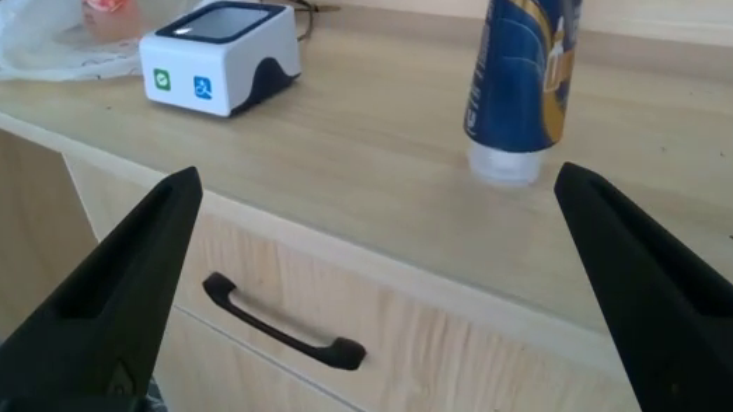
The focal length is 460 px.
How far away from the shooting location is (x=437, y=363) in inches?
10.12

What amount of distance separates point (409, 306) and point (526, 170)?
4.14 inches

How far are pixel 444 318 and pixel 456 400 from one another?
0.065 m

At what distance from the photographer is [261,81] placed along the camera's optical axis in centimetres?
38.3

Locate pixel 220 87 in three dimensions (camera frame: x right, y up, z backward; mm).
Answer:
(-112, 91, -348)

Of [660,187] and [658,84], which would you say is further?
[658,84]

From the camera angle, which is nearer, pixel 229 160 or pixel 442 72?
pixel 229 160

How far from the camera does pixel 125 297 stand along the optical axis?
75 millimetres

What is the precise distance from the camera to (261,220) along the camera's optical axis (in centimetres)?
27.4

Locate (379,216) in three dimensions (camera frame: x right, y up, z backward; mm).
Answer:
(7, -6, -266)

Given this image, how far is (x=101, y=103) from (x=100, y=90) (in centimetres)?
3.1

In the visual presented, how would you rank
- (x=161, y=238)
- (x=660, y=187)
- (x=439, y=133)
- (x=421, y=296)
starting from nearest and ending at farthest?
(x=161, y=238) → (x=421, y=296) → (x=660, y=187) → (x=439, y=133)

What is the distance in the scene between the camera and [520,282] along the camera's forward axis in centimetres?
22.1

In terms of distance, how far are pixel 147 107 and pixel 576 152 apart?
0.347 meters

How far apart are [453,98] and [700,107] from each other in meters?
0.198

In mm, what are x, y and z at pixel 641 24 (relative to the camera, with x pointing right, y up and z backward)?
(313, 208, -532)

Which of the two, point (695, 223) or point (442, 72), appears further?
point (442, 72)

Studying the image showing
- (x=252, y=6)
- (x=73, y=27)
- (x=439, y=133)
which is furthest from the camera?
(x=73, y=27)

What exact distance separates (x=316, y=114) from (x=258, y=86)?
5.6 cm

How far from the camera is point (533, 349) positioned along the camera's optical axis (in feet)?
0.707

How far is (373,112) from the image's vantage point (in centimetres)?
37.8

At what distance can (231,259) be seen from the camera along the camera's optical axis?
309mm

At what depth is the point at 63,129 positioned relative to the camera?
0.369 m
